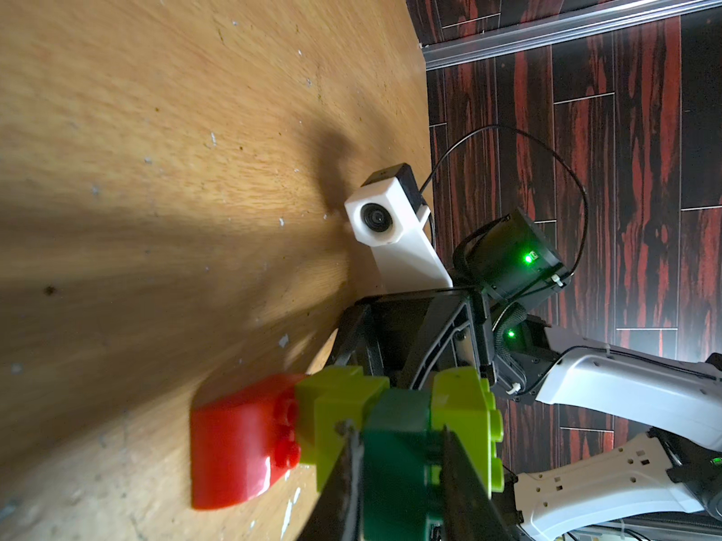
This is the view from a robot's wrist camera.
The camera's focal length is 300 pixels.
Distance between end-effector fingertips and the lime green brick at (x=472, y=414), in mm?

27

